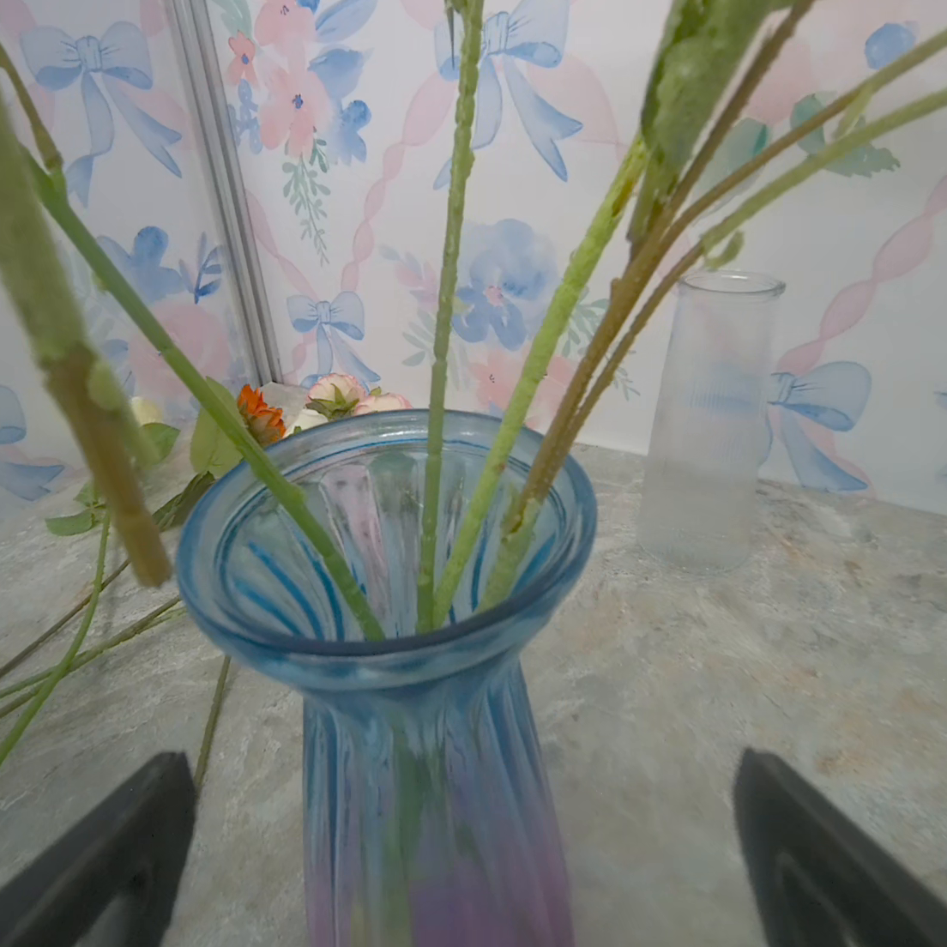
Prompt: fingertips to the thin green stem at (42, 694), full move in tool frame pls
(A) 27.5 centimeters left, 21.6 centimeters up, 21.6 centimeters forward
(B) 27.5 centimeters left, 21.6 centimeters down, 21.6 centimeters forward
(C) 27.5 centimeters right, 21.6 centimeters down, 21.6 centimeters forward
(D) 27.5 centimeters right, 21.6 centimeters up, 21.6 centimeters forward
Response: B

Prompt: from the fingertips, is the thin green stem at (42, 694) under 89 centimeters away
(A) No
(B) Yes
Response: B

